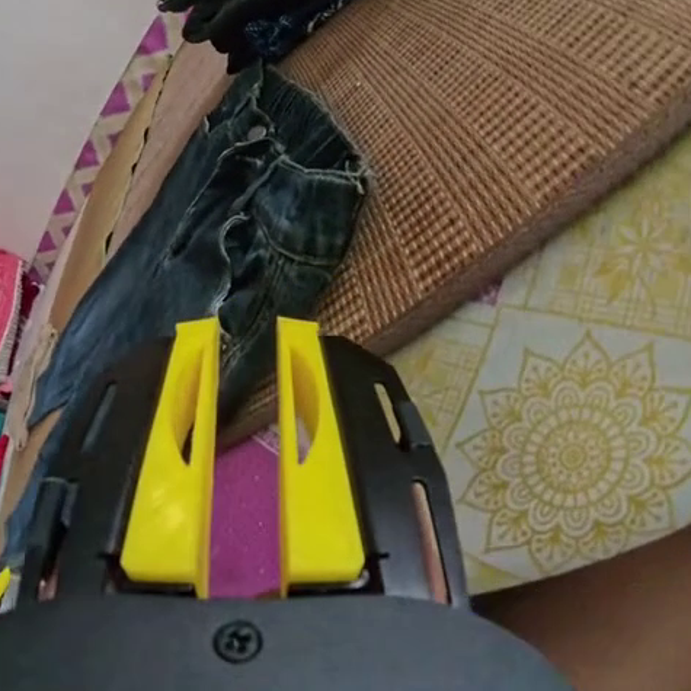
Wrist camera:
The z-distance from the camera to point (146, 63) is 1.773 metres.
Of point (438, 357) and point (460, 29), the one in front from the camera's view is point (438, 357).
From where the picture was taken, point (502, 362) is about 0.199 metres away.
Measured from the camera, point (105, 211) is 1.270 metres away.
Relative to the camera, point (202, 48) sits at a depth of 1.132 metres.
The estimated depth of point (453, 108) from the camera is 0.258 metres.
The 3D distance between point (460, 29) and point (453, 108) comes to 0.088 metres.
